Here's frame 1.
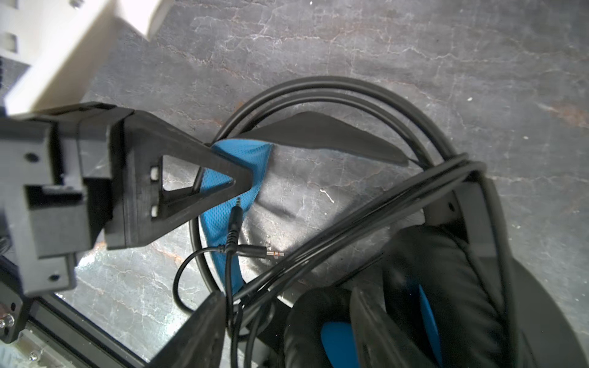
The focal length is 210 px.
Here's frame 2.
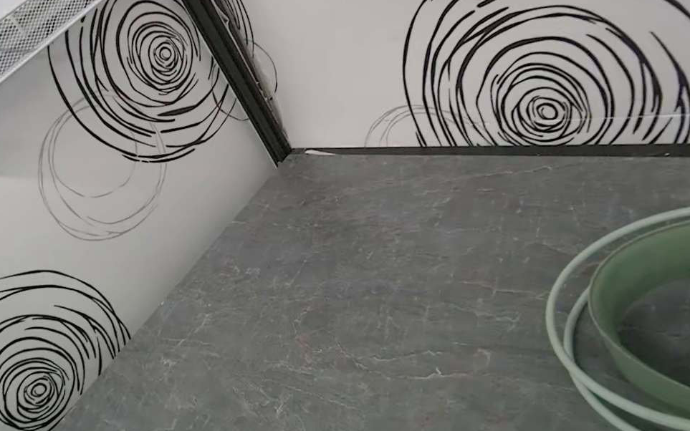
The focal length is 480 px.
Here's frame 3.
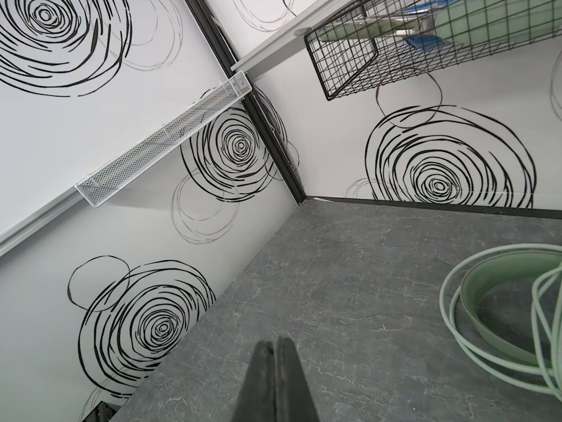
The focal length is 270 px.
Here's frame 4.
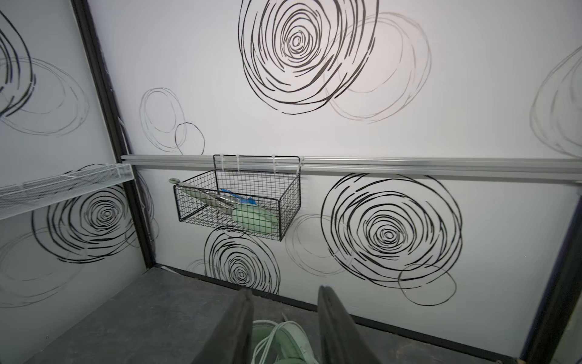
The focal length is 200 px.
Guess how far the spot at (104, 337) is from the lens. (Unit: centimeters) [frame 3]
61.2 centimeters
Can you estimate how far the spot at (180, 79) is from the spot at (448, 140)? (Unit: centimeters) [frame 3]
62.9 centimeters
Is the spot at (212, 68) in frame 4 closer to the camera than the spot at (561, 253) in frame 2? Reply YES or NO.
NO
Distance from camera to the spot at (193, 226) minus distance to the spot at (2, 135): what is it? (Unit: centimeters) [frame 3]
24.2 centimeters
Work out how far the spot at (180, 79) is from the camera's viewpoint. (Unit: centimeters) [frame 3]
67.1 centimeters
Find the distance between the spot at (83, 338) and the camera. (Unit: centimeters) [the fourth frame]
55.7 centimeters
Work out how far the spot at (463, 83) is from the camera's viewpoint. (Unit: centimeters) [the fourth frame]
38.2 centimeters
